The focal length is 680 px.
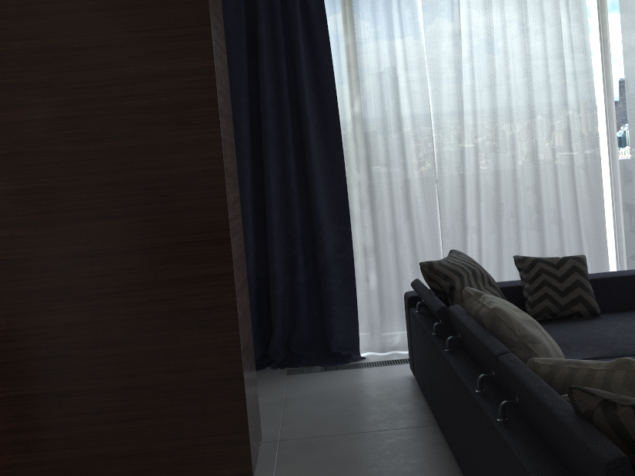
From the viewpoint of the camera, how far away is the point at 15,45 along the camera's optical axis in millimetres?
2716

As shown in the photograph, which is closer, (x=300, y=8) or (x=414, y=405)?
(x=414, y=405)

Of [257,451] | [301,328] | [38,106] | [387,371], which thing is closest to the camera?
[38,106]

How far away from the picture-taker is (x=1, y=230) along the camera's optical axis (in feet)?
9.14

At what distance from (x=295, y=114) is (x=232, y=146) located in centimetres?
140

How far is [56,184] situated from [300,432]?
5.31 feet

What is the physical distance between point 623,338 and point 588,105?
72.9 inches

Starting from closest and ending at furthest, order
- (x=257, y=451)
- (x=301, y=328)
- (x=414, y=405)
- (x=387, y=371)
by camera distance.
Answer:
(x=257, y=451), (x=414, y=405), (x=387, y=371), (x=301, y=328)

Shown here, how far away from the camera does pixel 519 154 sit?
4.50 m

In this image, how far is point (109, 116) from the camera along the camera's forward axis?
2745mm

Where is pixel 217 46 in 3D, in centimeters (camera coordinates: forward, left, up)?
(285, 42, 81)

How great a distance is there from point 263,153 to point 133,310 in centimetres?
179

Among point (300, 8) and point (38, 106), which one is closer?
point (38, 106)

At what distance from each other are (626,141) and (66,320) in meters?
3.78

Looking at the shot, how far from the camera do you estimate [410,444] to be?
10.1 ft

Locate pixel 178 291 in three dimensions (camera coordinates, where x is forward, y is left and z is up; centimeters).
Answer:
(281, 57, -22)

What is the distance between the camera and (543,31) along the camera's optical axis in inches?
172

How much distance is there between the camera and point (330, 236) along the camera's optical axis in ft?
14.5

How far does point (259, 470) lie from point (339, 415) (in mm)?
668

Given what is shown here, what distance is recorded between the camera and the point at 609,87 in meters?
4.50

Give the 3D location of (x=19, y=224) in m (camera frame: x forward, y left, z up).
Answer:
(2.78, 1.20, 0.05)

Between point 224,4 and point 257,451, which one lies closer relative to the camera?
point 257,451

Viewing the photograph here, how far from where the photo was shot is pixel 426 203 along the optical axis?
4.48 metres
